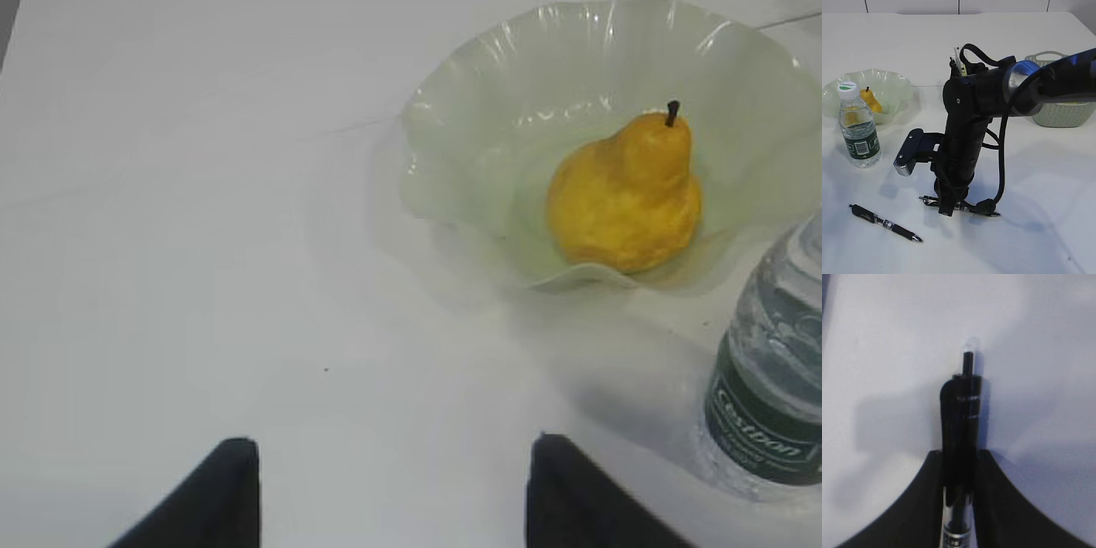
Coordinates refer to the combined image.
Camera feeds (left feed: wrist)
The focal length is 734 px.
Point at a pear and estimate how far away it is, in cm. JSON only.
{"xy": [626, 201], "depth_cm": 34.7}
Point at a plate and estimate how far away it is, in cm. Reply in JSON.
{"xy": [454, 123], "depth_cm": 43.9}
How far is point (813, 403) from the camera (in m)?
0.239
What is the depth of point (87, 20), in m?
0.651
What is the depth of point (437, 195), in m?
0.401
